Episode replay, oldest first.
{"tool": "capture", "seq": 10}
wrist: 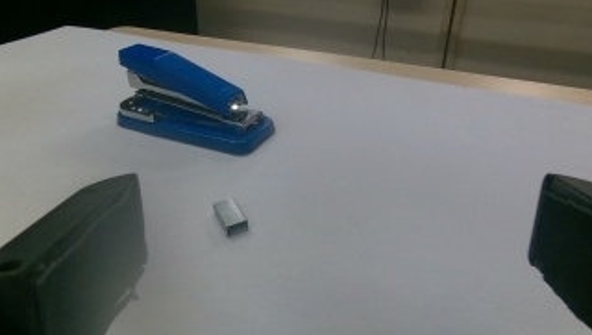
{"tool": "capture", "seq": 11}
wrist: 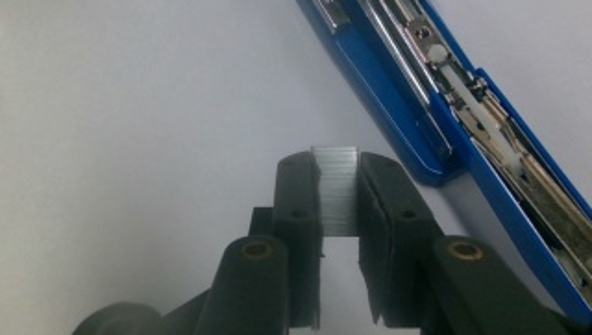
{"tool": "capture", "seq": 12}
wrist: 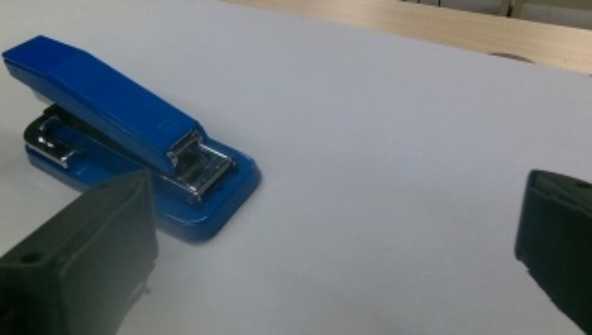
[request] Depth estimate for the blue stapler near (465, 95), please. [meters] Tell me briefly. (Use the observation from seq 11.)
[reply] Estimated at 0.159 metres.
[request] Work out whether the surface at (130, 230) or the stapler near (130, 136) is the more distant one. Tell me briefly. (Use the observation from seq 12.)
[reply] It would be the stapler near (130, 136).
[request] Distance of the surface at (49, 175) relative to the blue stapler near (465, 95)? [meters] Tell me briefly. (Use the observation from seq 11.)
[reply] It comes to 0.187 metres.
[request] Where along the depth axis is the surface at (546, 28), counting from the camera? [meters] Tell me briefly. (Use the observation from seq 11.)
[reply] It's about 0.205 metres away.
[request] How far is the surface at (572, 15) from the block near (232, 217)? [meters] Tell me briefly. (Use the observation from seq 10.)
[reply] That's roughly 1.424 metres.
